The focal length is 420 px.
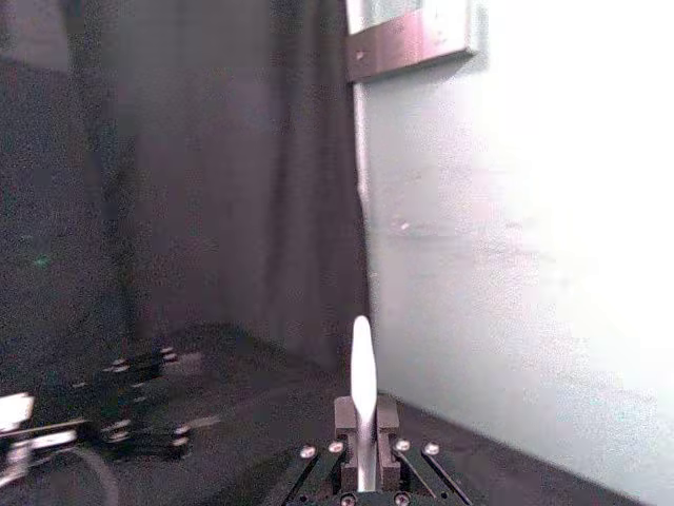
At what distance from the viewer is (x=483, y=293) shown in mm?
755

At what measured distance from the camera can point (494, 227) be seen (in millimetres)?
721

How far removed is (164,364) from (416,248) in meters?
0.57

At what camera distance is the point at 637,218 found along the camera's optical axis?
1.877ft

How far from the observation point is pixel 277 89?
82.6 cm

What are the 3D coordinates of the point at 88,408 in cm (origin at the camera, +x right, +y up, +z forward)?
(-19.1, -11.9, 31.7)

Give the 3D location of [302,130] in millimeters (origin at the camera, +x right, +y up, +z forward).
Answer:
(-69, 255, 856)

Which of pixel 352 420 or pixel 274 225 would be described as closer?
pixel 352 420

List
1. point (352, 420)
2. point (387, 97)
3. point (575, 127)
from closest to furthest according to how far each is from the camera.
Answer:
point (352, 420)
point (575, 127)
point (387, 97)

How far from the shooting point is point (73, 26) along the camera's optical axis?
0.64 m

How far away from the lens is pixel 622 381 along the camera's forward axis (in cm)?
61.8

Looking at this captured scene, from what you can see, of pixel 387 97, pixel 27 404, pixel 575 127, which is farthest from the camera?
pixel 387 97

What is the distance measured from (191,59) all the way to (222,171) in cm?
20.4

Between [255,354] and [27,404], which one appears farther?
[255,354]

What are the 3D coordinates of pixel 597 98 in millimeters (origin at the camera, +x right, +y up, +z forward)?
(370, 220, 583)

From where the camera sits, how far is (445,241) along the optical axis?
79.3 cm

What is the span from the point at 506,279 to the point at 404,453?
2.136 feet

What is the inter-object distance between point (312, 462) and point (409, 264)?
0.76 meters

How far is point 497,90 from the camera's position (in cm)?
67.8

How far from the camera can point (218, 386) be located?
1.948 feet

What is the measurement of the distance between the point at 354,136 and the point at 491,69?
11.82 inches

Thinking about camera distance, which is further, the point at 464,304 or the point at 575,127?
the point at 464,304

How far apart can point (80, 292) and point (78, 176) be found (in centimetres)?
19.8
